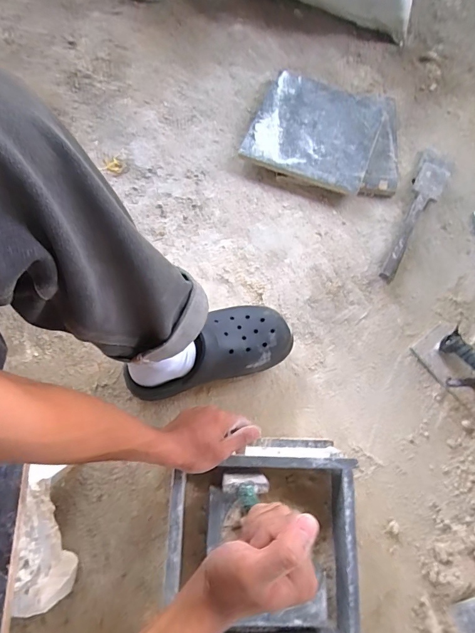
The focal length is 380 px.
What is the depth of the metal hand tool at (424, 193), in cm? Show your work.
Edge pixels: (432, 150), (389, 282)
Real span across the view ≈ 27.2 cm
Span in the image = √((432 - 389)² + (282 - 150)²) = 139 px
Distance = focal length × real span / span in the image = 380 × 27.2 / 139 = 74.4 cm
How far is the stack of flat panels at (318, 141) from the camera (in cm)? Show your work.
Edge pixels: (242, 141), (397, 183)
Real span across the view ≈ 33.4 cm
Span in the image = √((397 - 242)² + (183 - 141)²) = 161 px
Distance = focal length × real span / span in the image = 380 × 33.4 / 161 = 78.8 cm
